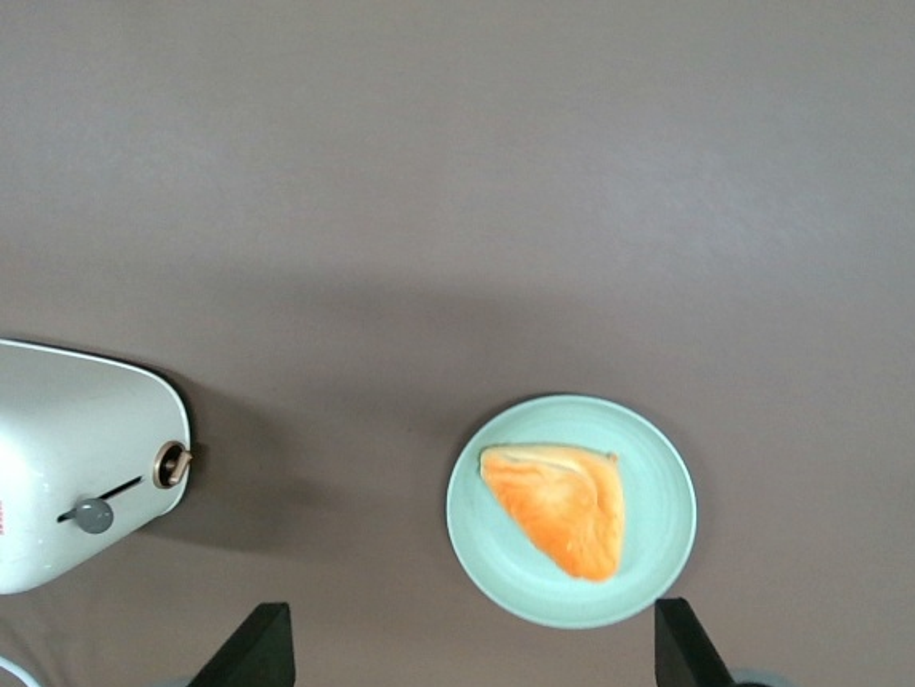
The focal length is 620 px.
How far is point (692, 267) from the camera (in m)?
0.465
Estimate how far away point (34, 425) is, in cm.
39.5
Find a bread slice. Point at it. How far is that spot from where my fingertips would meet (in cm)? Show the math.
Where the fingertips would meet: pixel (479, 596), depth ≈ 15.5 cm
Bread slice: pixel (562, 491), depth ≈ 47.0 cm
Forward = object depth − fingertip depth = 47.0 − 15.5 = 31.5 cm
Right of the fingertips ≈ 4.4 cm
Down from the fingertips ≈ 2.8 cm
Total distance = √(forward² + right² + down²) = √(31.5² + 4.4² + 2.8²) = 31.9 cm
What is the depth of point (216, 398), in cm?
52.4
